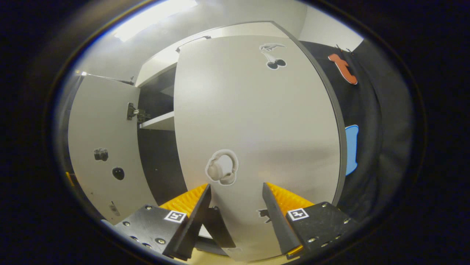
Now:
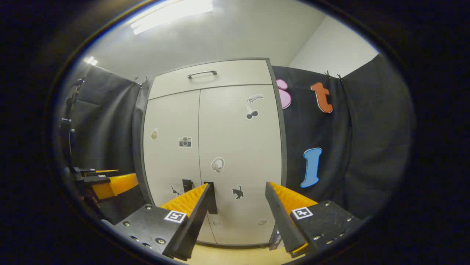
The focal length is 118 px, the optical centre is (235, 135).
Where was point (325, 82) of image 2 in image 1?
[340, 54]
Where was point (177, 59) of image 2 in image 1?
hidden
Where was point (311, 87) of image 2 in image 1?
[329, 58]
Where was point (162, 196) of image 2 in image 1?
hidden
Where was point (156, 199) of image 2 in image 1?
hidden
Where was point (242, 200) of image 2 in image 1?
hidden
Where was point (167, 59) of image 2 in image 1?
hidden
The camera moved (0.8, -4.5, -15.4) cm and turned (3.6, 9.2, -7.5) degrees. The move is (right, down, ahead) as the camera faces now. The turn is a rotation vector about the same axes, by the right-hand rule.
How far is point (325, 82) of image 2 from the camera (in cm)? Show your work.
In image 1: (340, 54)
Lens distortion: too large to triangulate
Depth by eye ~ 66.9 cm
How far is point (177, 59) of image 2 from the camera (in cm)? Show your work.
In image 1: hidden, so can't triangulate
Depth by eye ~ 137.5 cm
